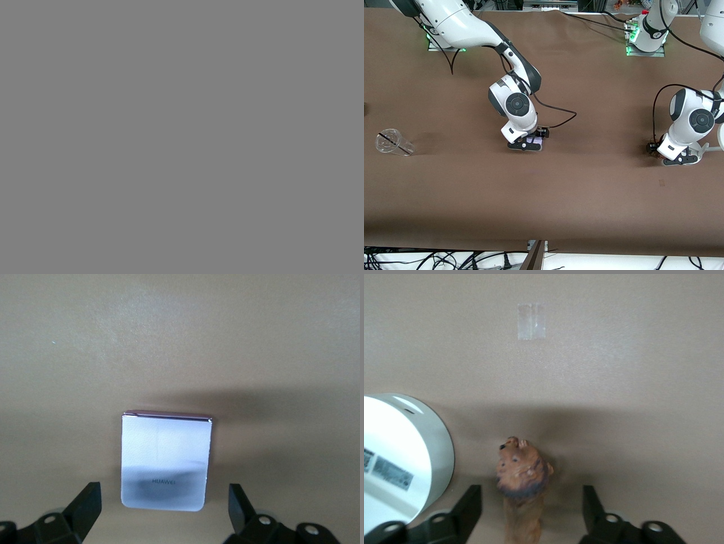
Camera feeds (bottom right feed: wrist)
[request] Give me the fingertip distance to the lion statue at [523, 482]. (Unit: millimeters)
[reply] approx. 47 millimeters
